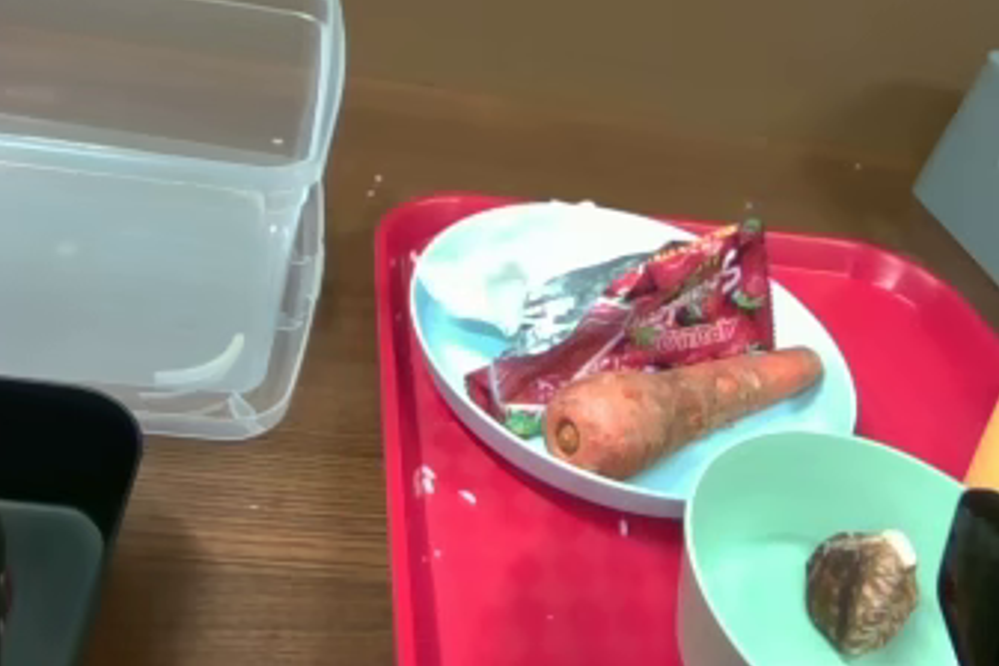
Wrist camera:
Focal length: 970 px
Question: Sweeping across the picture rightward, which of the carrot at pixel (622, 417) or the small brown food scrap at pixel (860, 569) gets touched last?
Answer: The small brown food scrap

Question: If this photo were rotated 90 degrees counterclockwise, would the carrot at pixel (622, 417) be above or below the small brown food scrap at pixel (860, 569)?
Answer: Below

